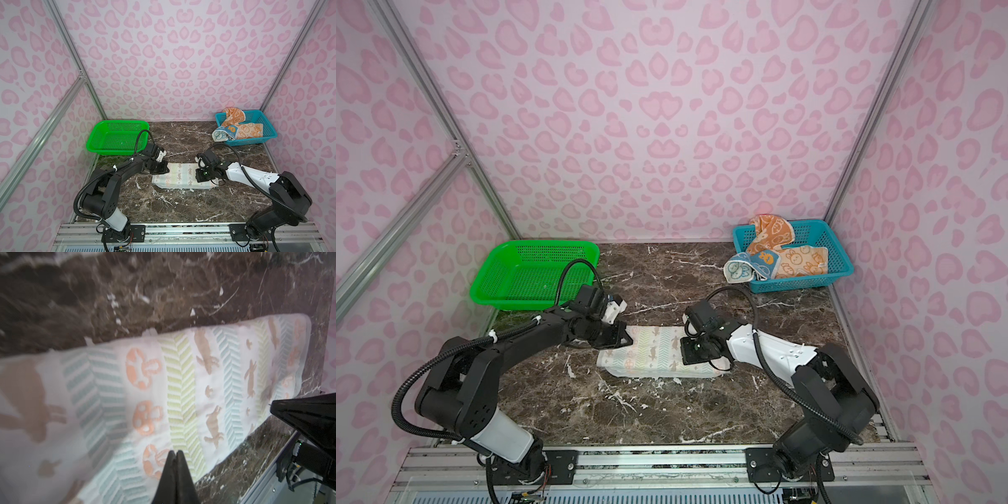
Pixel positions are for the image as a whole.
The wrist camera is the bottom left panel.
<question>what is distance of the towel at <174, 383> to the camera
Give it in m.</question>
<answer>Approx. 0.118 metres.</answer>
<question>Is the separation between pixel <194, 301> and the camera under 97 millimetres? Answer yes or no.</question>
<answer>No.</answer>
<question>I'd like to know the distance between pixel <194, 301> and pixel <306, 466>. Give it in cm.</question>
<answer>Approx. 49.1 centimetres.</answer>
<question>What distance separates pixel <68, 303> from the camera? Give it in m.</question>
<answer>Approx. 0.098 metres.</answer>
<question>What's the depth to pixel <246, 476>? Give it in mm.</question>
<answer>Approx. 273 millimetres.</answer>
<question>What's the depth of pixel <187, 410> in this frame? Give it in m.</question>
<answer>Approx. 0.131 metres.</answer>
